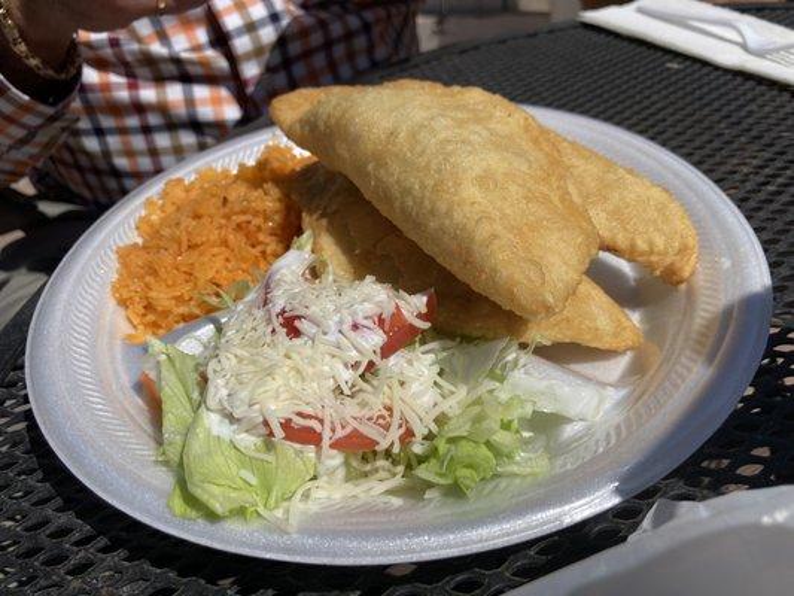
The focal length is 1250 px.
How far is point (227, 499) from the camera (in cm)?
39.0
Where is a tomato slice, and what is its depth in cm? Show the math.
Location: (388, 327)
Opposite edges: (285, 330), (434, 318)
Size in the image = sqrt((434 - 285)**2 + (330 - 318)**2) = 149 px
True size ~ 5.2 cm
Depth = focal length * true size / size in the image = 1250 * 5.2 / 149 = 43.6 cm
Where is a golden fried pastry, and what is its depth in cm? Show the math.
Location: (420, 273)
Opposite edges: (289, 192), (638, 344)
Size in the image = sqrt((638 - 289)**2 + (344 - 192)**2) = 381 px
True size ~ 14.8 cm
Depth = focal length * true size / size in the image = 1250 * 14.8 / 381 = 48.6 cm
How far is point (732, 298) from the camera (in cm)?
44.0
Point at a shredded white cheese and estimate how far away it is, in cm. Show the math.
Location: (324, 361)
Opposite edges: (216, 346), (455, 391)
Size in the image = sqrt((455 - 216)**2 + (391 - 346)**2) = 243 px
True size ~ 8.2 cm
Depth = focal length * true size / size in the image = 1250 * 8.2 / 243 = 42.2 cm
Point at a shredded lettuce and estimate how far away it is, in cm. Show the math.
Location: (426, 459)
Opposite edges: (167, 459), (605, 401)
Size in the image = sqrt((605 - 167)**2 + (459 - 401)**2) = 442 px
True size ~ 14.6 cm
Depth = focal length * true size / size in the image = 1250 * 14.6 / 442 = 41.3 cm
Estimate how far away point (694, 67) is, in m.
0.642
